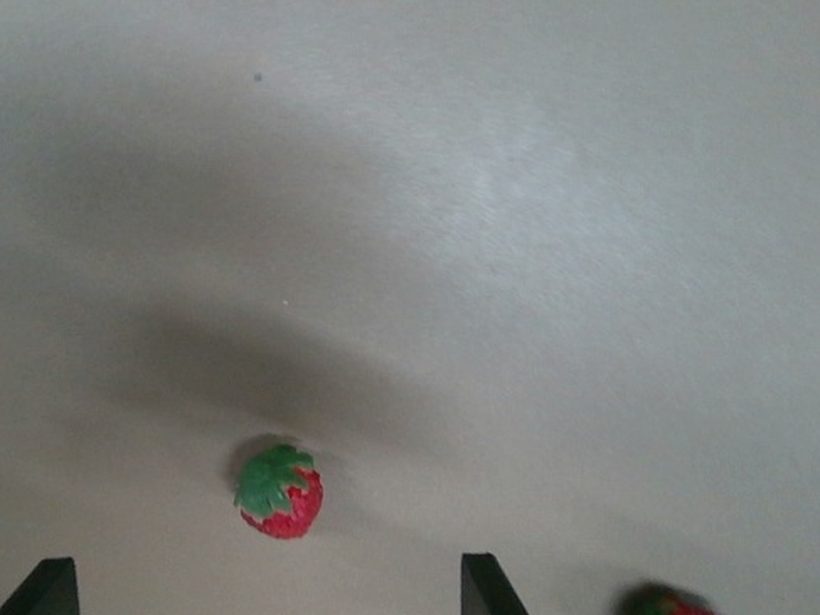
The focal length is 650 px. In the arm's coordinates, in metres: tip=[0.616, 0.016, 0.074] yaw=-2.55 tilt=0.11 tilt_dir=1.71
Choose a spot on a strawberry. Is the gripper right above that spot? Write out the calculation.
Strawberry: at (278, 491)
Spot straight below the gripper: (290, 463)
Error right in the image ≈ -0.004 m
Error up in the image ≈ -0.007 m
Image right, in the arm's axes = (cos(yaw), sin(yaw)) = (cos(-2.55), sin(-2.55)) = (-0.830, -0.558)
Image up, in the arm's axes = (-sin(yaw), cos(yaw)) = (0.558, -0.830)
Move = error right · image right + error up · image up = -0.004 · (-0.830, -0.558) + (-0.007) · (0.558, -0.830) = (-0.001, 0.008) m
Goal = tip + move = (0.616, 0.016) + (-0.001, 0.008) = (0.615, 0.024) m
Distance to move = √((-0.001)² + 0.008²) = 0.008 m
Lined up (within 0.02 m)? 0.008 < 0.02, so yes
